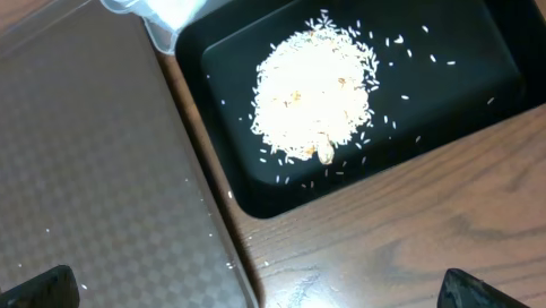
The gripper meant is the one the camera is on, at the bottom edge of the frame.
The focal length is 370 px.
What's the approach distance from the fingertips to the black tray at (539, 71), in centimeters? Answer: Roughly 22.3 centimeters.
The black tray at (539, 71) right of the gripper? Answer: yes
